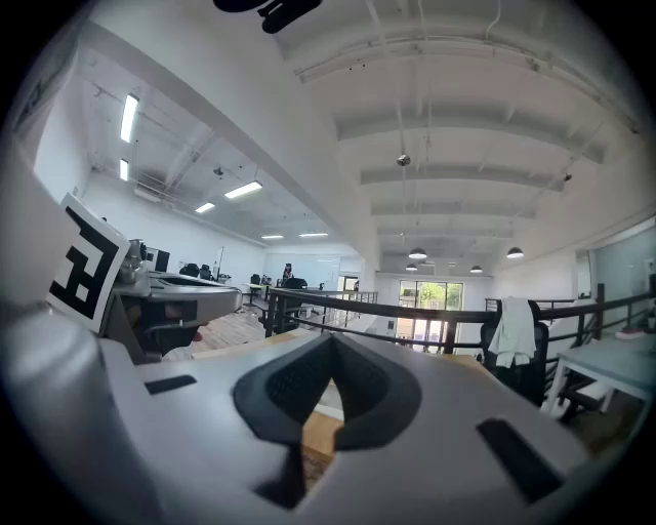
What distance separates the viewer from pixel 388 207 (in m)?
4.624

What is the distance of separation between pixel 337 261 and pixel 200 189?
5.658m

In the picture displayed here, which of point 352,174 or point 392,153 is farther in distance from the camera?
point 352,174

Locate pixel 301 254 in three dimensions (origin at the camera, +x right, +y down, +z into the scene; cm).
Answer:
(-119.4, -16.3, 617.7)

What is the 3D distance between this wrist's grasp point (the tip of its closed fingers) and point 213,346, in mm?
2661

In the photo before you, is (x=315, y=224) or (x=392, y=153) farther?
(x=315, y=224)

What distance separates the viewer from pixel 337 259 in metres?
5.912

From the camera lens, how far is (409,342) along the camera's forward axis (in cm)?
97.6

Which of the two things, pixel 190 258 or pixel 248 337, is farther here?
pixel 190 258

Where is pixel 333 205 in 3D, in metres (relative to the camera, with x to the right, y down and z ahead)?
(0.039, -0.882, 2.472)

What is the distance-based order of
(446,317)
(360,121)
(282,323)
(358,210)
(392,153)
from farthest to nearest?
1. (358,210)
2. (392,153)
3. (360,121)
4. (282,323)
5. (446,317)

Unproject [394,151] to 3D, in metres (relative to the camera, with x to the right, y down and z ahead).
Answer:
(1.247, -2.139, 2.577)

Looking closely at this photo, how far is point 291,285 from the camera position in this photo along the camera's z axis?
7.075 ft

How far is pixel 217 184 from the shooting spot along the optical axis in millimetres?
3886

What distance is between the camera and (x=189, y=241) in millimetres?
4420

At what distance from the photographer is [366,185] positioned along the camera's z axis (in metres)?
3.580

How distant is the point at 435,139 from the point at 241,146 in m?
3.022

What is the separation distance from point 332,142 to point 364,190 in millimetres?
1957

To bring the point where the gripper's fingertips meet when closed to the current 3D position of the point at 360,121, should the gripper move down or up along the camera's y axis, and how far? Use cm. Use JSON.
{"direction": "up", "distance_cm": 234.1}

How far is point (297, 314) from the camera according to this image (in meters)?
2.260

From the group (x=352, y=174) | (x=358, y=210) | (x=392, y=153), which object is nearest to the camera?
(x=392, y=153)

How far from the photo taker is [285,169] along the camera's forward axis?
1.413 m

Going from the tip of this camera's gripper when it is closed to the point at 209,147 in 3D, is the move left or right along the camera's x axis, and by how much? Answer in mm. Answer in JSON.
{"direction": "left", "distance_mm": 2546}

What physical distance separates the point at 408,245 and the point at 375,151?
14.188 feet

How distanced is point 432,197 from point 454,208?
0.822 m

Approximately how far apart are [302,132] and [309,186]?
0.667m

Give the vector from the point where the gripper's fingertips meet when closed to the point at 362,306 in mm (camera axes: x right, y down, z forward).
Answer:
(248, 315, 1050)
